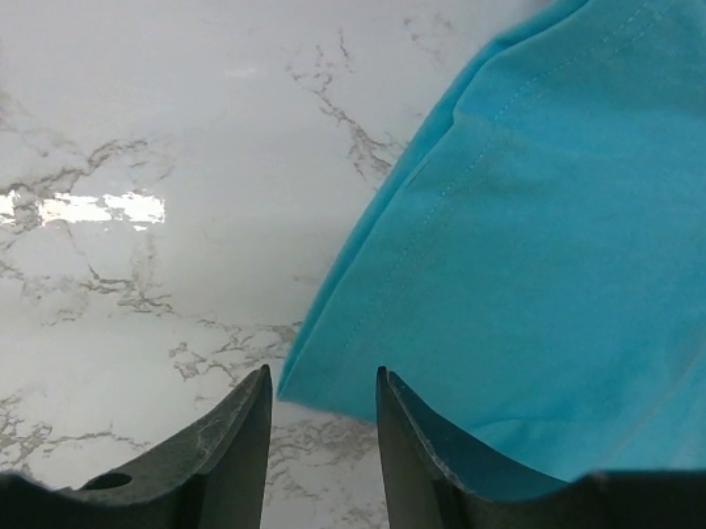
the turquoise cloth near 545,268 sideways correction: Right 7.2 cm
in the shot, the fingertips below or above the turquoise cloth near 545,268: Below
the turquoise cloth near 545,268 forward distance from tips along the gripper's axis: 3.7 cm
